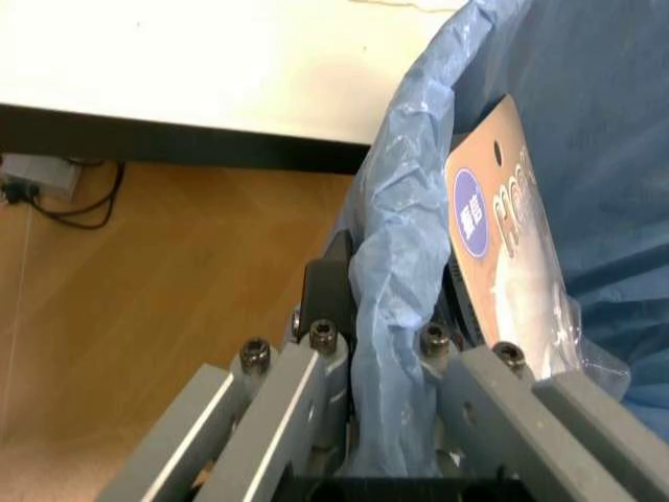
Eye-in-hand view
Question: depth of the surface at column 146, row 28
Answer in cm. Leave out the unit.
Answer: 14.5

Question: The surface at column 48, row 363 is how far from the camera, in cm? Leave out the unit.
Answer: 67.8

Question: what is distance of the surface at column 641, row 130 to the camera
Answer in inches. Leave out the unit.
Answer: 6.2

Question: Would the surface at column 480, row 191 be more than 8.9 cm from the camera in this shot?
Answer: Yes.

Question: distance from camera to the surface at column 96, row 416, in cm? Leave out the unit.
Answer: 67.9

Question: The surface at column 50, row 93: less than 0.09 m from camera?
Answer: No.

